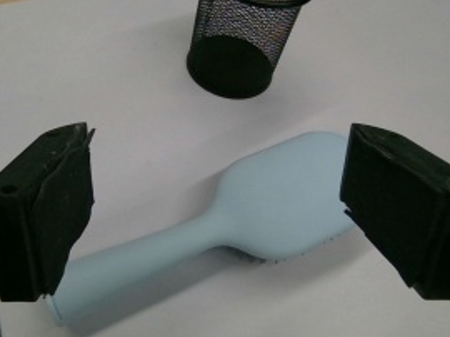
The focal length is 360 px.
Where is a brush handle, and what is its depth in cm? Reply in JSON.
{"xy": [100, 274], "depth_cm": 18.9}
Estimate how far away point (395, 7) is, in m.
0.469
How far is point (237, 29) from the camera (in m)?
0.268
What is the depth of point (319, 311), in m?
0.225
